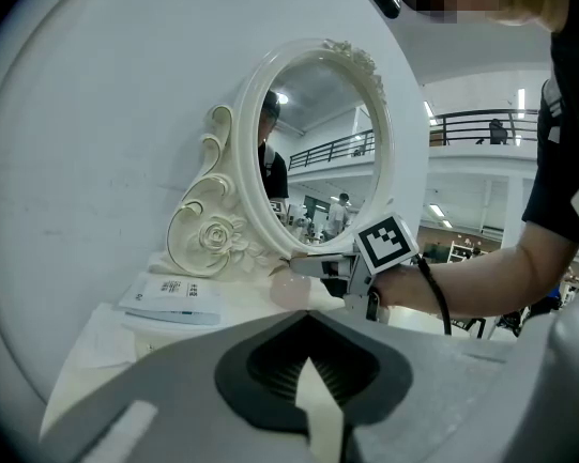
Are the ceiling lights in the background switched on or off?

Switched on

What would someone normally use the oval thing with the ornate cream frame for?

Looking at their reflection

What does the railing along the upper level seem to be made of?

Metal, painted dark

what is distance of point [435, 184] to the camera
Measure in centimetres.

The distance from the camera to point [435, 184] is 262.9 cm.

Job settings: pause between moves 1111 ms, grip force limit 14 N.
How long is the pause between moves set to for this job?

1111 ms

Taking point [335, 290] as the reference, how far behind it is point [451, 221] in depth? Measure in centimetres.

How much farther point [451, 221] is than point [335, 290] from the camera: 328.6 cm.

The spot at [290, 288] — depth? Measure in centimetres.

The distance from the camera to the spot at [290, 288] is 27.5 cm.

